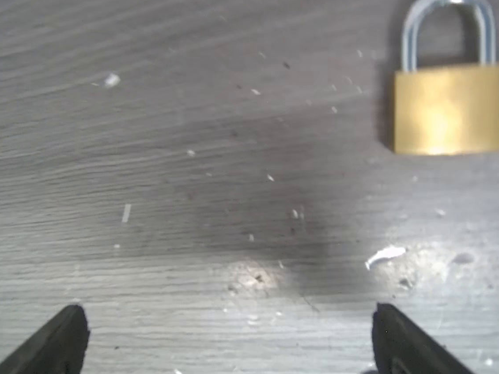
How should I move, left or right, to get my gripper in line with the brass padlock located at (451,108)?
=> right
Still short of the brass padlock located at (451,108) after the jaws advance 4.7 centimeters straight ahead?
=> No
